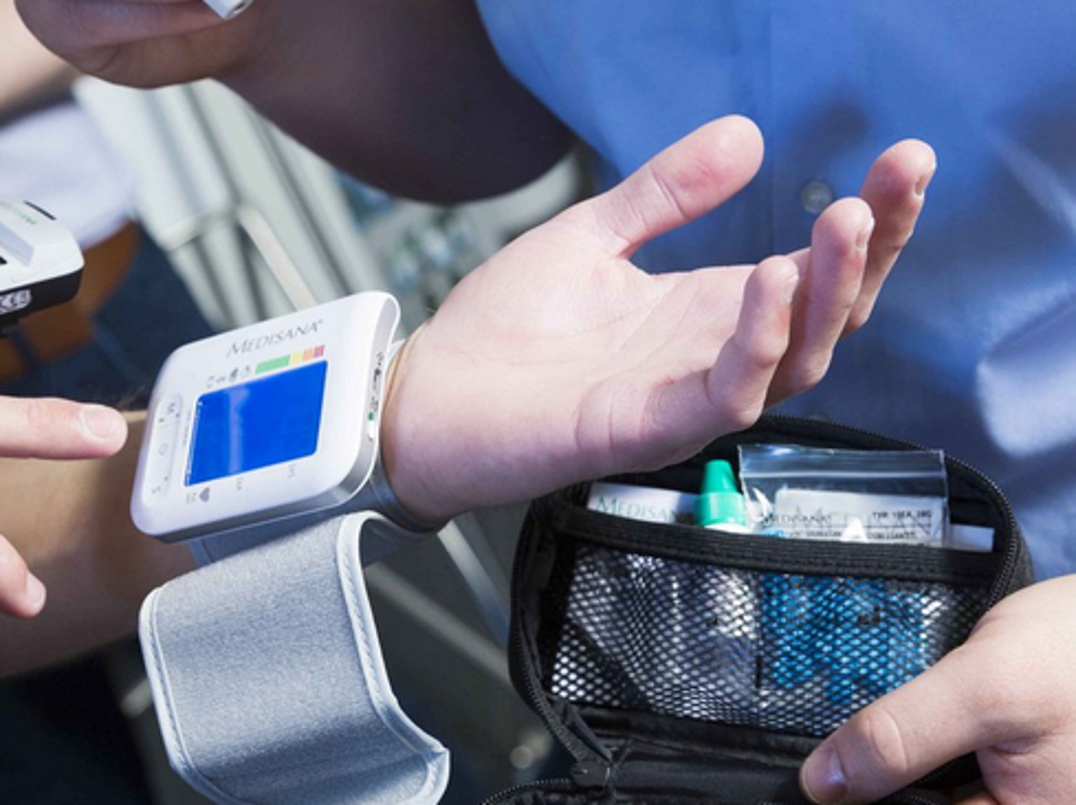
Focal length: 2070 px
Need depth of the mesh pocket from the camera.
Approximately 62.0cm
The mesh pocket — how long is it?
Approximately 12.2cm
